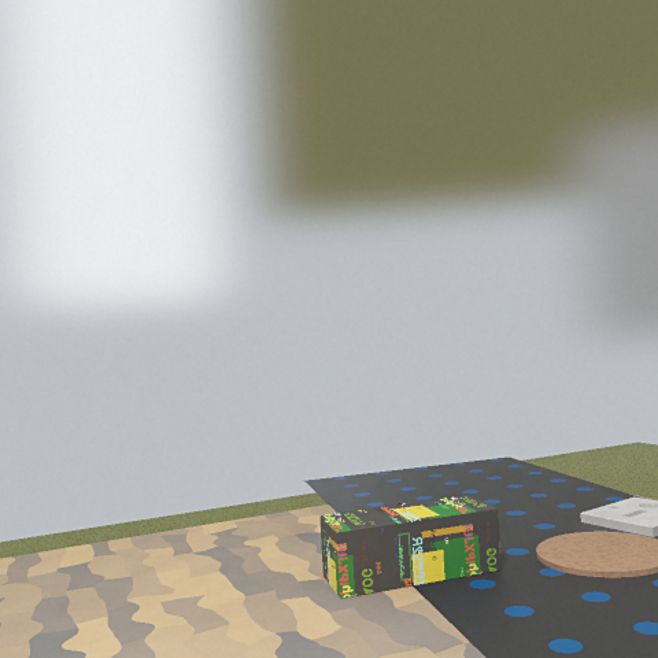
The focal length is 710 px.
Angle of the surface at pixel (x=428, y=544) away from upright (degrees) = 0
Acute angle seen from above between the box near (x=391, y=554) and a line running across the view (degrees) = 14
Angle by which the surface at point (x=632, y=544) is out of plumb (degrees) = 90
